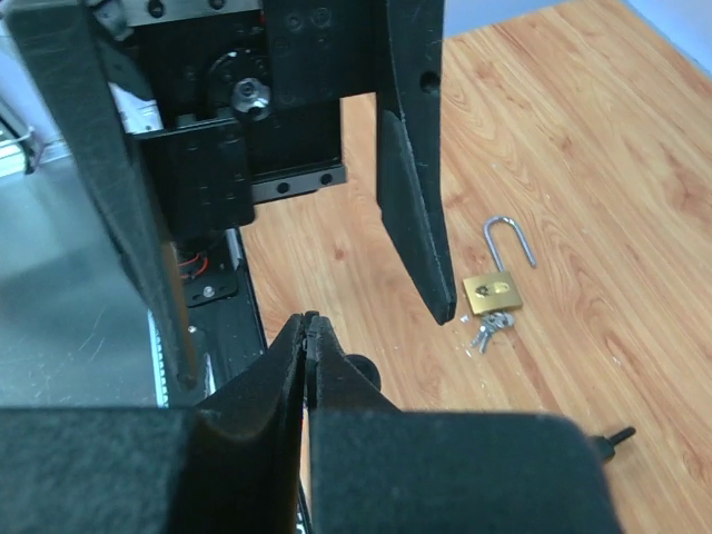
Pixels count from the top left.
The brass padlock near column 492, row 292 — depth? Report lengths in inches. Reply in plain English.

That's 21.7in.

Pixel column 431, row 20 — depth? Report lengths in inches. Reply in plain English.

That's 6.3in.

Pixel column 690, row 424 — depth? Report lengths in inches. Reply in plain English.

That's 18.9in.

Pixel column 352, row 244 — depth? Report lengths in inches. Reply in plain English.

That's 24.4in.

Pixel column 306, row 66 — depth? Report lengths in inches. Reply in plain English.

That's 6.8in.

